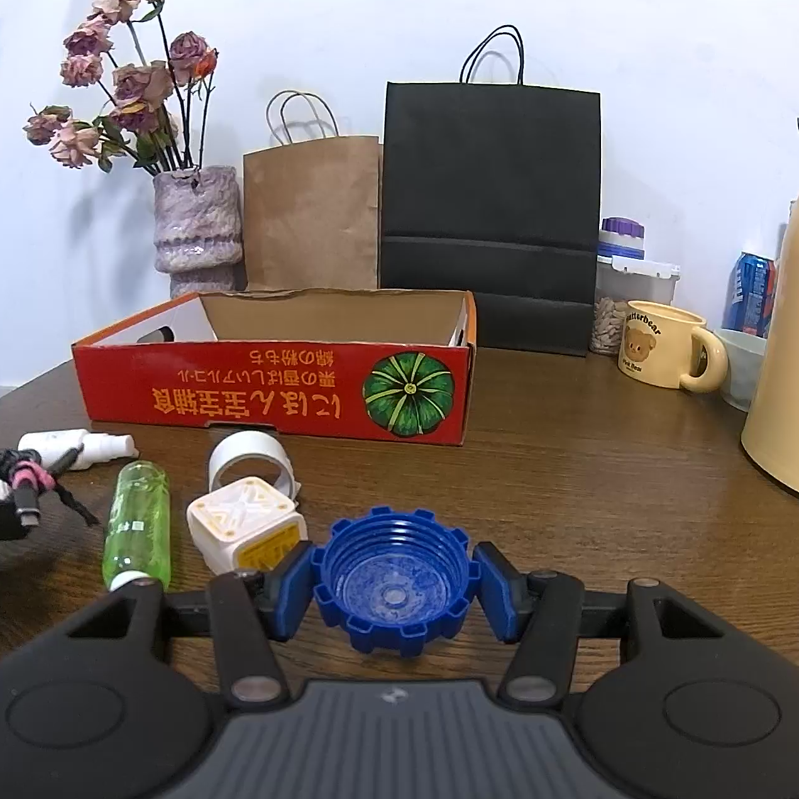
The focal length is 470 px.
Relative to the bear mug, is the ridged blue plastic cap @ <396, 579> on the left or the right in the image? Left
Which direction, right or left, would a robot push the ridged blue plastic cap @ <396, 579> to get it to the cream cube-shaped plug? Left
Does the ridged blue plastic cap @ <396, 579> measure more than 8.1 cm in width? No
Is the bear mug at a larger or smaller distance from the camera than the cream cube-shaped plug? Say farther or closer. Farther
